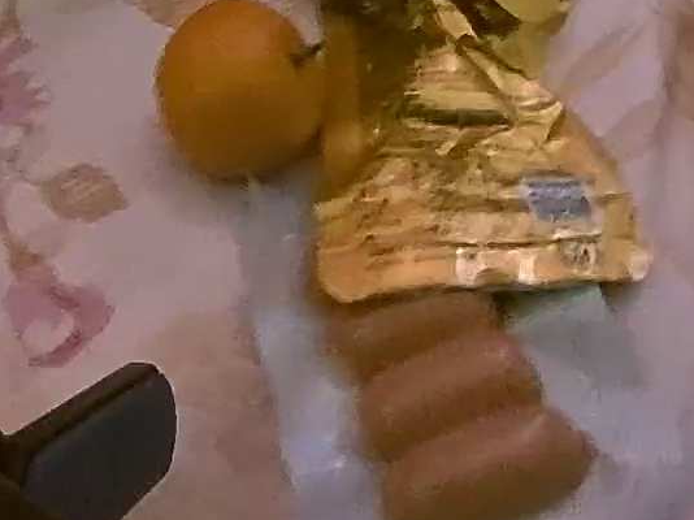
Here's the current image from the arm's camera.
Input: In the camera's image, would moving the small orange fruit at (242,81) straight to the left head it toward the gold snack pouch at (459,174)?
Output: no
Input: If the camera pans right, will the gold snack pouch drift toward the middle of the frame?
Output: yes
